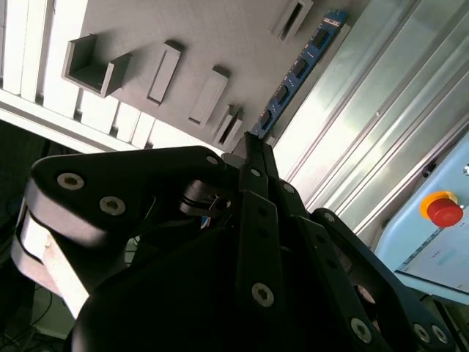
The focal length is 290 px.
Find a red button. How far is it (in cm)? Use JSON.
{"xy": [445, 213], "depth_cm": 28.5}
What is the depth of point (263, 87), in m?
0.276
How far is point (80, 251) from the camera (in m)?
0.070
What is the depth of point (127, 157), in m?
0.091
